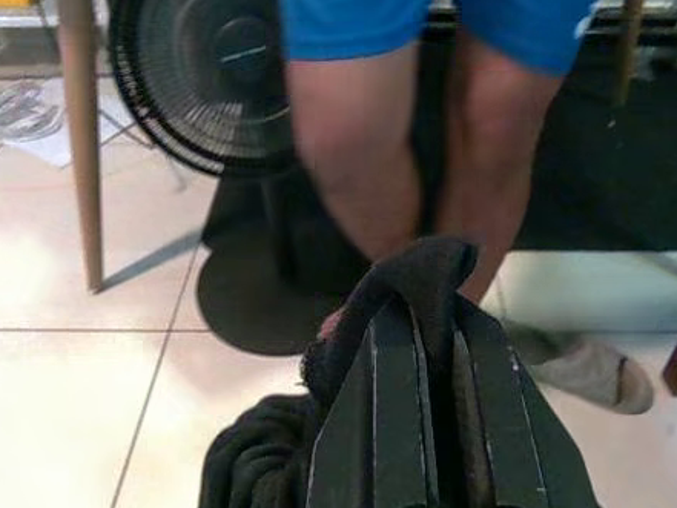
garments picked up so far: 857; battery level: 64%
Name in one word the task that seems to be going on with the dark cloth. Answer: Grasping
Compute the depth difference, the surface at column 518, row 306 minus the surface at column 536, row 85. I need it in inches. Answer: 17.1 inches.
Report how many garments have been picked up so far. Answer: 857 garments
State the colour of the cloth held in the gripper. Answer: Black
I need to know which is nearer the camera, the black floor fan seen at column 203, row 45 or the surface at column 226, row 379. Answer: The black floor fan seen at column 203, row 45.
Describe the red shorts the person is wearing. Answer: The shorts are blue, not red.
